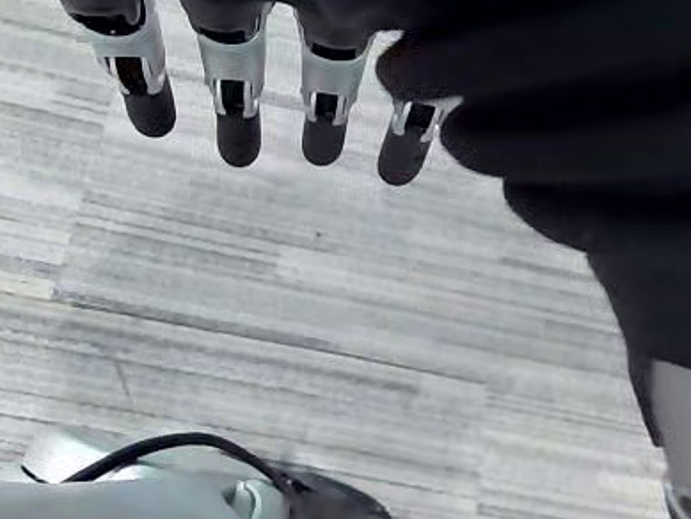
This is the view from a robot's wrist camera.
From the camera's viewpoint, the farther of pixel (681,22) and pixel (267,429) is pixel (267,429).
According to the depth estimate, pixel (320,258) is 59.8 centimeters from the camera.
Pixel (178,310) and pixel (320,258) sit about 16.0 centimeters from each other.
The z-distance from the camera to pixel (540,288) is 62.2 centimeters.
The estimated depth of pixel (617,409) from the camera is 59.3 centimeters.
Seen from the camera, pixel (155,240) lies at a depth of 57.6 centimeters.
